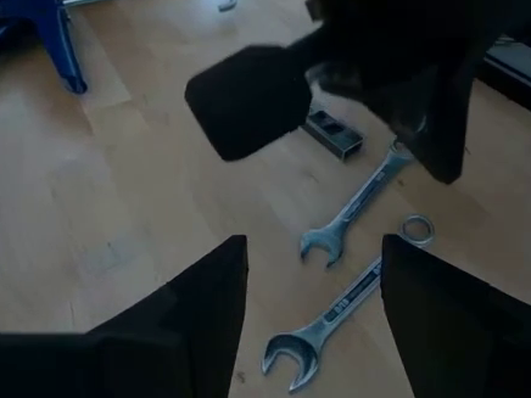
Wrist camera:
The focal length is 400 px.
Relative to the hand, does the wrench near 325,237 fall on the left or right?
right
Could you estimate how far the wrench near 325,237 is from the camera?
26.4 cm
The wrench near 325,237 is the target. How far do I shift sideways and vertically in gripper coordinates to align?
right by 2.4 cm, down by 7.2 cm
